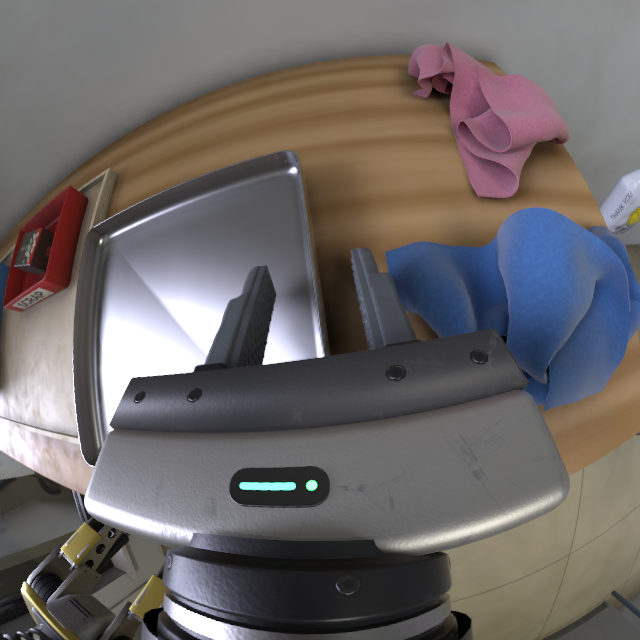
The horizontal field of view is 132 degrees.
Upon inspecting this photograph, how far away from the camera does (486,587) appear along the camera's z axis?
0.66 m

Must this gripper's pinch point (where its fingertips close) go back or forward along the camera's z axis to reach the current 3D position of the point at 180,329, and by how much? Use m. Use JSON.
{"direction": "forward", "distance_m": 0.022}

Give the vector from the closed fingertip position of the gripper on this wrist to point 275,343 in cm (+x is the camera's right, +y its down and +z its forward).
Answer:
(-2.2, 4.0, 1.1)

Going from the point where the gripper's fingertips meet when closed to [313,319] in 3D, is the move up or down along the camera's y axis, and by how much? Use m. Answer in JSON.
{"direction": "down", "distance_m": 0.026}

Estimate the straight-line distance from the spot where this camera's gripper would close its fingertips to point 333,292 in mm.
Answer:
28

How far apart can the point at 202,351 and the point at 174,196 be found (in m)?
0.13

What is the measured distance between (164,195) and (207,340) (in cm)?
12.3

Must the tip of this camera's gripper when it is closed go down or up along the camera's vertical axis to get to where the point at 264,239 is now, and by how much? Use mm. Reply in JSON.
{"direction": "up", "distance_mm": 27}

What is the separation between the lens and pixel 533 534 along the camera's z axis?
68.1cm

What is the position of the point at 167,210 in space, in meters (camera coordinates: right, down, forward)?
(-0.127, -0.091, 0.195)

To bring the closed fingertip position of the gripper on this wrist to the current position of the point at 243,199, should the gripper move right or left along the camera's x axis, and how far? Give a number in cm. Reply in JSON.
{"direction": "left", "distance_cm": 5.1}

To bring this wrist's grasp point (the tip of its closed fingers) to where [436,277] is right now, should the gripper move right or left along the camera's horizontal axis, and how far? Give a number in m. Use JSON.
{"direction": "right", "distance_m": 0.070}

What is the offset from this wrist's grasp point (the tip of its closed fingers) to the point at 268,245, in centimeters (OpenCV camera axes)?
(-2.9, -2.2, 2.4)

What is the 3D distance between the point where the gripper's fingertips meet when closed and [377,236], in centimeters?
5.8

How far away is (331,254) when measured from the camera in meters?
0.18

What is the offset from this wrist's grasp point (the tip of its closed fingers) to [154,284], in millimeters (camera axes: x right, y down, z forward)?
(-121, -1, 33)

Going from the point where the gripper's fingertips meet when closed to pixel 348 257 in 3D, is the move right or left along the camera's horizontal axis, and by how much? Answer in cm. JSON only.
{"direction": "right", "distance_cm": 2.3}

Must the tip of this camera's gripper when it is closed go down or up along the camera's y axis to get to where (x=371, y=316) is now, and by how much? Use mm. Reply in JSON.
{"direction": "down", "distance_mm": 25}

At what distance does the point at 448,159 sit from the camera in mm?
180

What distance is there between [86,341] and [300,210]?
0.692ft
